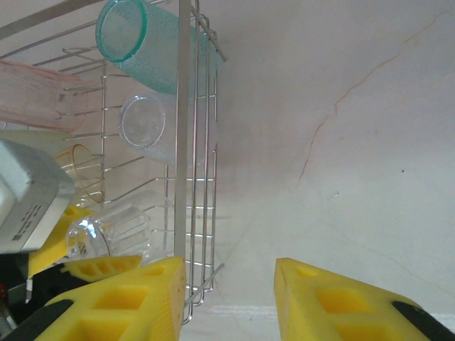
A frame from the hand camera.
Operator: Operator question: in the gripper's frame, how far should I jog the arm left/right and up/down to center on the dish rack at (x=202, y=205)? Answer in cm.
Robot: The gripper should go 3.1 cm left and 11.2 cm down.
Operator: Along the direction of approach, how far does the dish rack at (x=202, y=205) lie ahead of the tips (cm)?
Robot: Still 20.6 cm.
